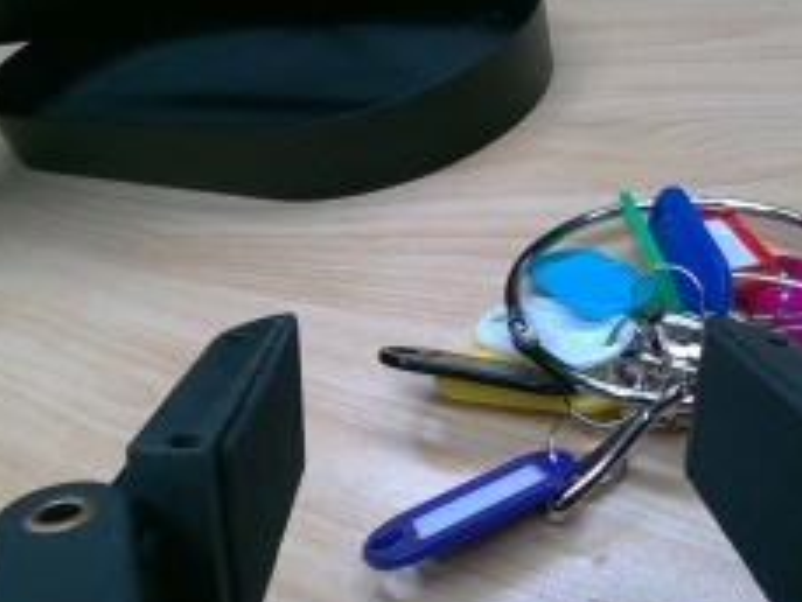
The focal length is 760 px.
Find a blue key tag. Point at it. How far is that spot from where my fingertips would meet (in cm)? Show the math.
Where the fingertips would meet: pixel (496, 390), depth: about 11.2 cm
Blue key tag: pixel (513, 491), depth: about 15.5 cm
Ahead = object depth - fingertip depth = 15.5 - 11.2 = 4.3 cm
Right of the fingertips: about 0.7 cm
Down from the fingertips: about 2.3 cm
Straight-line distance = sqrt(ahead^2 + right^2 + down^2) = sqrt(4.3^2 + 0.7^2 + 2.3^2) = 4.9 cm
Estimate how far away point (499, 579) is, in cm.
15.3
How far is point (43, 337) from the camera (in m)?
0.254
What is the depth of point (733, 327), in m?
0.099
